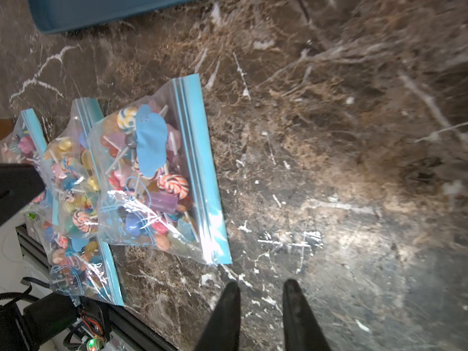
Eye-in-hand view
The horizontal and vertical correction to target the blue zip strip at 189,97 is 6.0 cm left and 5.0 cm up.
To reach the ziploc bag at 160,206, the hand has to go left.
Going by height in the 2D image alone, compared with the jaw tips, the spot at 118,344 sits lower.
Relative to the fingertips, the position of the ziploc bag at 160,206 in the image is higher.
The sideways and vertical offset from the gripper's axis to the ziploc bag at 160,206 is 9.6 cm left and 4.0 cm down.
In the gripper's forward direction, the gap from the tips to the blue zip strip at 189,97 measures 12.7 cm.
